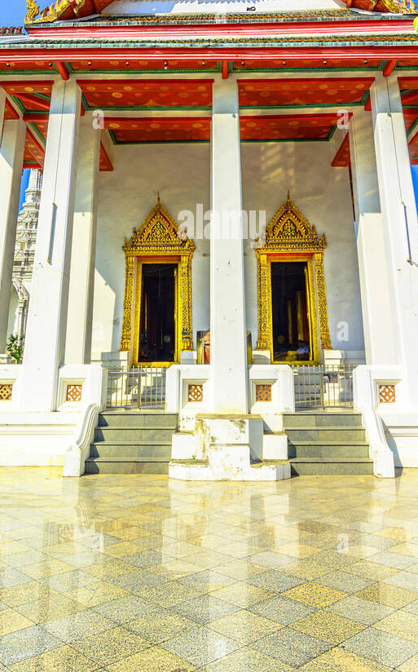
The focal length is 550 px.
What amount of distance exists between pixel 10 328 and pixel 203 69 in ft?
49.6

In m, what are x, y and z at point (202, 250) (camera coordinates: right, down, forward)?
(-0.14, -1.81, 11.45)

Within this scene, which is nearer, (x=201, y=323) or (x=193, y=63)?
(x=193, y=63)

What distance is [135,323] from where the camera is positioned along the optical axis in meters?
11.3

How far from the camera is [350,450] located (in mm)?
7175

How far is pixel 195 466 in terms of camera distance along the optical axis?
22.2 ft

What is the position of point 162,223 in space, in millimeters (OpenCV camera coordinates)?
(-984, -2405, 11465)

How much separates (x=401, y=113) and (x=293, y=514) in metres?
6.39

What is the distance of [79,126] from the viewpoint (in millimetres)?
9452

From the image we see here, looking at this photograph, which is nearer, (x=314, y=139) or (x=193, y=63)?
(x=193, y=63)

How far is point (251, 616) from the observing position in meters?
3.01

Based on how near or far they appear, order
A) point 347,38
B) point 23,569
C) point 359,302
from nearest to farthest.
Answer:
point 23,569 → point 347,38 → point 359,302

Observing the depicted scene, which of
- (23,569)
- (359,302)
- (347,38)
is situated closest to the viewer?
(23,569)

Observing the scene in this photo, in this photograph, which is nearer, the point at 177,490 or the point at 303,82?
the point at 177,490

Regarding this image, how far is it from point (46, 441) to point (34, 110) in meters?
5.89

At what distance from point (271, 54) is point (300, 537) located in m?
6.75

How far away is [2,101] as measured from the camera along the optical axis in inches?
337

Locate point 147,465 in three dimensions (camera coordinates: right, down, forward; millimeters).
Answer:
(-771, 1585, 7182)

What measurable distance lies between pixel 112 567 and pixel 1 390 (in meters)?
4.93

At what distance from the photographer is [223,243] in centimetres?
781

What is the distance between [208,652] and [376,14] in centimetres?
1015

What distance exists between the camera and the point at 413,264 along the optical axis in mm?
7802

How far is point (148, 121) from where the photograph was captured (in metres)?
9.96
